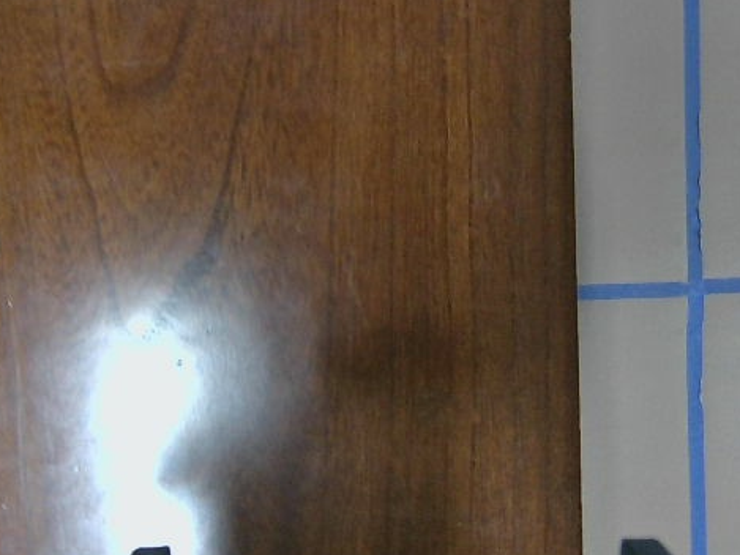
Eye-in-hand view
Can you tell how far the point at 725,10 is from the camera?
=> Looks like 19.1in.
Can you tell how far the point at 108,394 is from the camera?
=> Looks like 10.2in.
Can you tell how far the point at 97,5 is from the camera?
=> Looks like 10.1in.
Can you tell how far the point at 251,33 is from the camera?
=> Looks like 10.2in.
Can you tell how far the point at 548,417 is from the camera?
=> Looks like 10.5in.
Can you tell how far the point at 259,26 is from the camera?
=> Looks like 10.2in.
